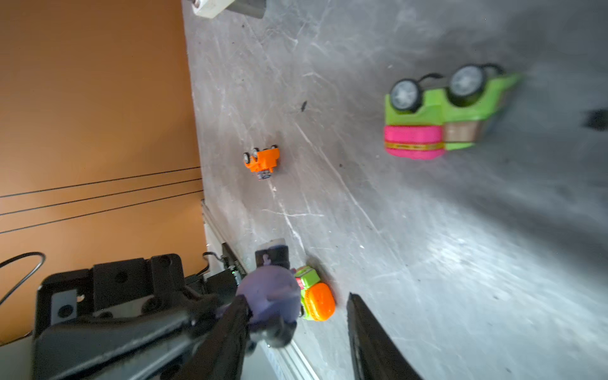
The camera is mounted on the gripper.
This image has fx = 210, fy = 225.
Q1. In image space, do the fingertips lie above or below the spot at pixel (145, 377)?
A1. In the image, the fingertips are above the spot at pixel (145, 377).

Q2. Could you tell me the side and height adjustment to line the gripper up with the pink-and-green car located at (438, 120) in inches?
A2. 2.5 in to the right and 2.7 in up.

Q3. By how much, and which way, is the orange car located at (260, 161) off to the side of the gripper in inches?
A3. Around 1.5 in to the left.

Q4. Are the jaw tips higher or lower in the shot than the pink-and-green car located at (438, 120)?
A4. The jaw tips are lower in the shot.

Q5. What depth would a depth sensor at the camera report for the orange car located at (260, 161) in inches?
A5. The camera is 9.4 in from the orange car located at (260, 161).

